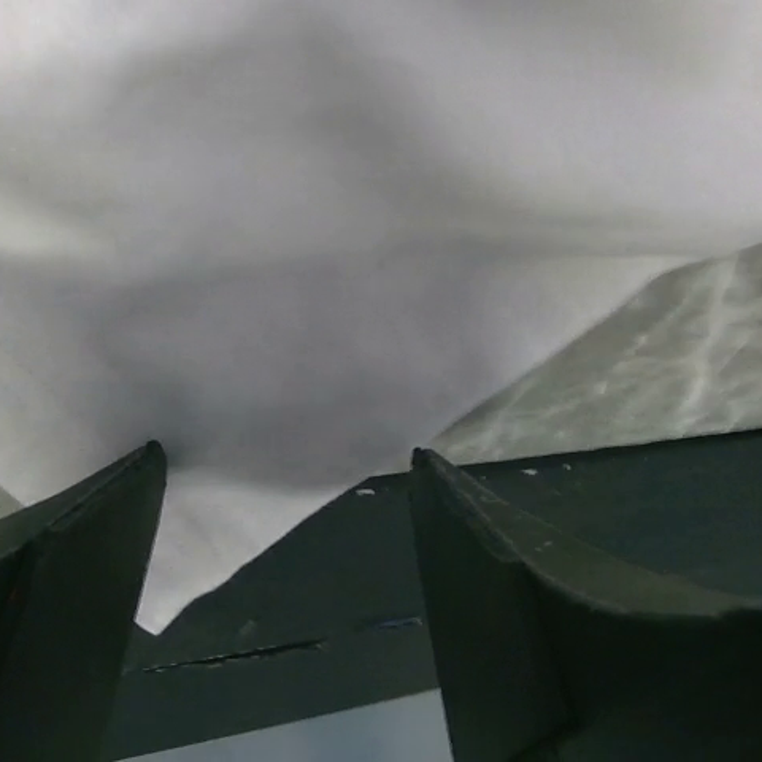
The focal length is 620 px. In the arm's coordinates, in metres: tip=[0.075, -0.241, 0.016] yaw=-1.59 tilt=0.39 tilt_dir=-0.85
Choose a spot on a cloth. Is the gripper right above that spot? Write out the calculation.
Cloth: at (261, 237)
Where the gripper would land: (272, 437)
Gap right in the picture ≈ -0.001 m
Gap up in the picture ≈ 0.053 m
Picture right, in the arm's axes = (cos(yaw), sin(yaw)) = (cos(-1.59), sin(-1.59)) = (-0.019, -1.000)
Picture up, in the arm's axes = (-sin(yaw), cos(yaw)) = (1.000, -0.019)
Move = gap right × picture right + gap up × picture up = -0.001 × (-0.019, -1.000) + 0.053 × (1.000, -0.019) = (0.053, 0.000) m
New position = tip + move = (0.075, -0.241) + (0.053, 0.000) = (0.128, -0.241) m
Distance to move = √(0.053² + 0.000²) = 0.053 m
Lined up (within 0.02 m)? 0.053 ≥ 0.02, so no
